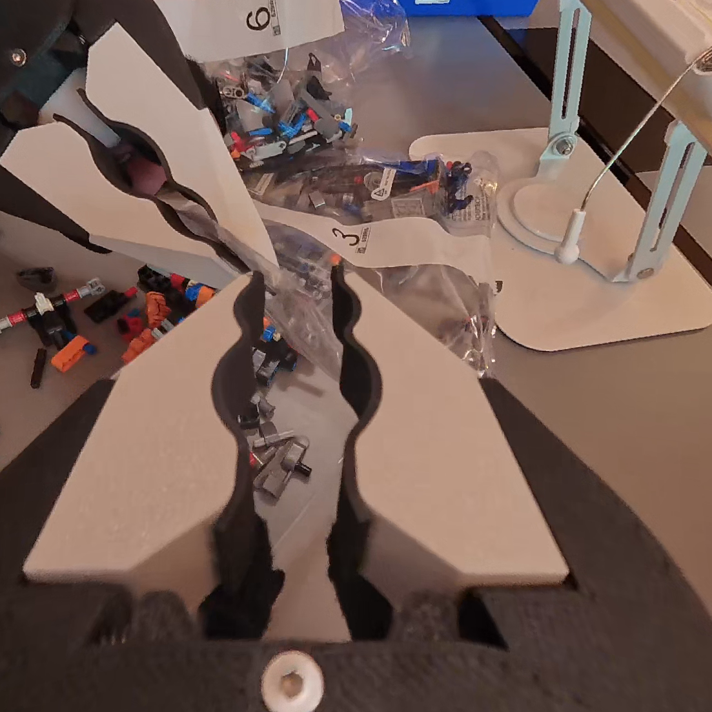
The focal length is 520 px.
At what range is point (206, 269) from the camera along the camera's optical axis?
0.17 meters

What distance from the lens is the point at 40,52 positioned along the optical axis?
0.15 metres

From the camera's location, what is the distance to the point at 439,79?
20.32 inches

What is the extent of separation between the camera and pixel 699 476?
1.052 feet

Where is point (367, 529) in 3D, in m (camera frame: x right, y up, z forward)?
(0.001, -0.023, 0.073)

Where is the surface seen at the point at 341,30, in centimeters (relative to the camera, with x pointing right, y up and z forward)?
(-1.4, 23.7, 36.2)

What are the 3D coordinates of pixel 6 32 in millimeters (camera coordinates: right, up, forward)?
(-116, 107, 152)

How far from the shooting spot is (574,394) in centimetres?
33.7

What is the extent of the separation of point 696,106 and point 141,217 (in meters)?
0.23

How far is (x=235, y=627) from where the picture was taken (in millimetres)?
233

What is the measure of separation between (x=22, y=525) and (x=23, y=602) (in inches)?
0.44

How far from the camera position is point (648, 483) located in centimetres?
31.2

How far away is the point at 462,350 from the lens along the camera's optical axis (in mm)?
305

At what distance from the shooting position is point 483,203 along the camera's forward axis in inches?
14.56
